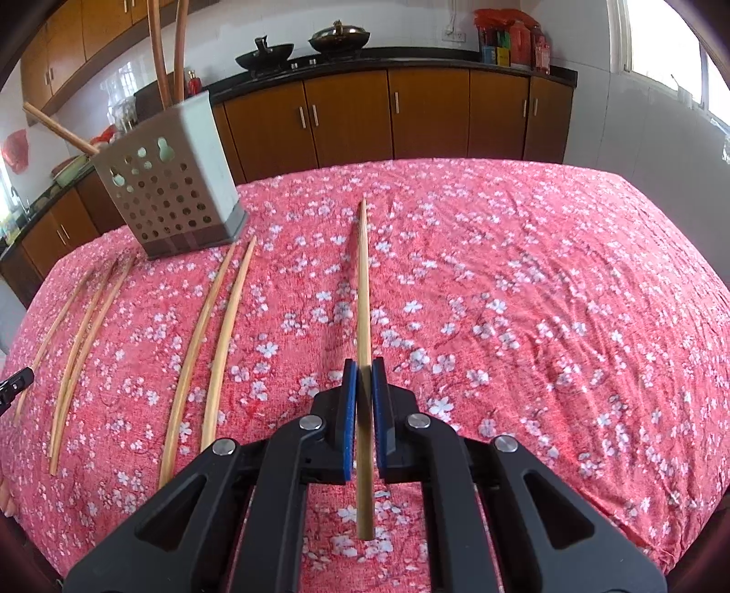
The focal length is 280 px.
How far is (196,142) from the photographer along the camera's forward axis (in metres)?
0.17

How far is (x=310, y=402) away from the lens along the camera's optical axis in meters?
0.14

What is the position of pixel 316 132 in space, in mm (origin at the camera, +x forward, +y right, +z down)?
(1168, -230, -778)

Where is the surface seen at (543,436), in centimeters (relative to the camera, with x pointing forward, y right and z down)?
(10.9, 9.1, 7.1)

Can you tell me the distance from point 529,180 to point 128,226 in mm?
488

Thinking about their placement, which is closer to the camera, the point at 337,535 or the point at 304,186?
the point at 337,535

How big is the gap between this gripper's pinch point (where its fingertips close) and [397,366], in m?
0.03

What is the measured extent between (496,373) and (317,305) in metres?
0.12

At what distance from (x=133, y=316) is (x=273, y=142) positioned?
4.090 ft

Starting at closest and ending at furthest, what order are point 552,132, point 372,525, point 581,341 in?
point 372,525
point 581,341
point 552,132

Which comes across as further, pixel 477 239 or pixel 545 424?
pixel 477 239

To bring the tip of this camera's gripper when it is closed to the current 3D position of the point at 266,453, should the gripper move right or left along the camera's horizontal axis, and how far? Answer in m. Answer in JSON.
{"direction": "left", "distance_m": 0.026}

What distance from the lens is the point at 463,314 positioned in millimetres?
170

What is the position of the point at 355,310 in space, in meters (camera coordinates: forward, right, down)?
(0.180, -0.006, 0.009)

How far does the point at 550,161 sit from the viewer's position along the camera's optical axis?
4.520ft

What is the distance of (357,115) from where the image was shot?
113.3 cm

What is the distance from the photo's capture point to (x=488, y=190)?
0.925ft

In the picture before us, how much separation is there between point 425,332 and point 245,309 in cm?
12.5

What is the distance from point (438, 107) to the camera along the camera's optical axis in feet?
3.72

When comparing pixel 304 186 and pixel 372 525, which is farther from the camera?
pixel 304 186

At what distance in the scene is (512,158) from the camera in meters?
1.36

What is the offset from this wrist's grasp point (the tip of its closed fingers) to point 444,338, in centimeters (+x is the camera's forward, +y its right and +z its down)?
(3.0, 4.5, -1.2)

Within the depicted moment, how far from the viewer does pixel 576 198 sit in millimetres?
273

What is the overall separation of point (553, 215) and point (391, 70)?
3.940 ft

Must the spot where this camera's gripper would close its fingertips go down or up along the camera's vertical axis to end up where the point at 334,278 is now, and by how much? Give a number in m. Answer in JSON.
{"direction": "up", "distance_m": 0.050}

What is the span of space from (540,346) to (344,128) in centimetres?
133.6

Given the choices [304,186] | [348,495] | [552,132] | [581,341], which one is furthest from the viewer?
[552,132]
